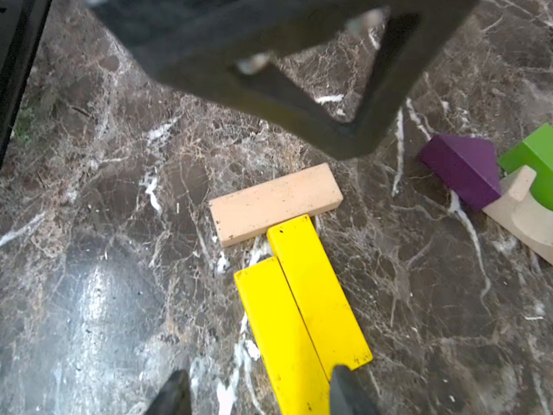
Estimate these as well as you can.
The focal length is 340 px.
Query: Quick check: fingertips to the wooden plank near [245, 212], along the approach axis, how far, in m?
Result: 0.131 meters.
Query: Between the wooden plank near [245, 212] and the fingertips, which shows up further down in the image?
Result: The fingertips.
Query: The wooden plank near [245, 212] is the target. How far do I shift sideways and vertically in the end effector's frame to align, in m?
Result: Left by 0.010 meters; down by 0.022 meters.
